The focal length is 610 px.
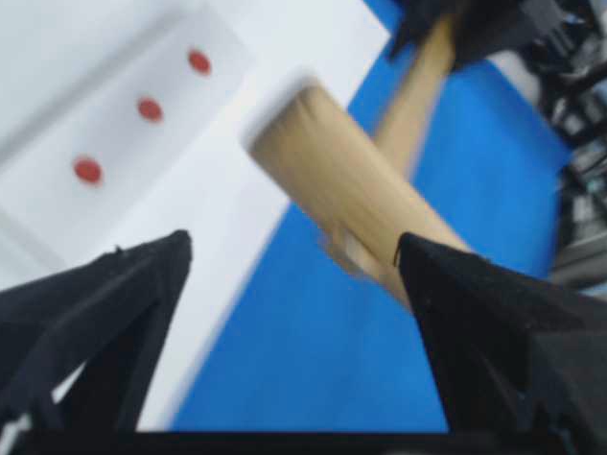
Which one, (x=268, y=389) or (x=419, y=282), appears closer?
(x=419, y=282)

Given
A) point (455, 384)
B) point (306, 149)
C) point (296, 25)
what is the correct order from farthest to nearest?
point (296, 25) > point (306, 149) > point (455, 384)

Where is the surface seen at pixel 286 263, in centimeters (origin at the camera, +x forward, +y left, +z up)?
(42.7, 1.2, -2.5)

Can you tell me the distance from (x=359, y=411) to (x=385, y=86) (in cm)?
31.8

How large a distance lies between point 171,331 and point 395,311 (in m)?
0.201

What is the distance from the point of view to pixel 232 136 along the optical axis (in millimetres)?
433

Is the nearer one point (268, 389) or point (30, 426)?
point (30, 426)

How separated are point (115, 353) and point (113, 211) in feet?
0.695

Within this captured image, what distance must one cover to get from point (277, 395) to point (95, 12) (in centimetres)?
27.1

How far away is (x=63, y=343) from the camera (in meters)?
0.093

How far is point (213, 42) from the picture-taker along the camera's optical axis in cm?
43.0

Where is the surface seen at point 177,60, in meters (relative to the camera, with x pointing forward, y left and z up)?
(0.402, 0.083, 0.110)

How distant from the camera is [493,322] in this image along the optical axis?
0.103 meters

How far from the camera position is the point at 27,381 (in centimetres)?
8.9

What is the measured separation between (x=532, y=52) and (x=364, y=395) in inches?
24.59

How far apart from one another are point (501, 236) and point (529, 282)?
0.540 m

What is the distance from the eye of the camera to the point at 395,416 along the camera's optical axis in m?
0.440

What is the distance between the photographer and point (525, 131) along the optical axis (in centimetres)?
75.7

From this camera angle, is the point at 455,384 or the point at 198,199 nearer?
the point at 455,384

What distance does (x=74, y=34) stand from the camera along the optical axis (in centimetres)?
37.4

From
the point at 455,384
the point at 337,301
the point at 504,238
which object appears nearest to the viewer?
the point at 455,384

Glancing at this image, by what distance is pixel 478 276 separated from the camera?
0.121m

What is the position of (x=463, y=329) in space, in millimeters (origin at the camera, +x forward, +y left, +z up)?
(118, -31, -20)
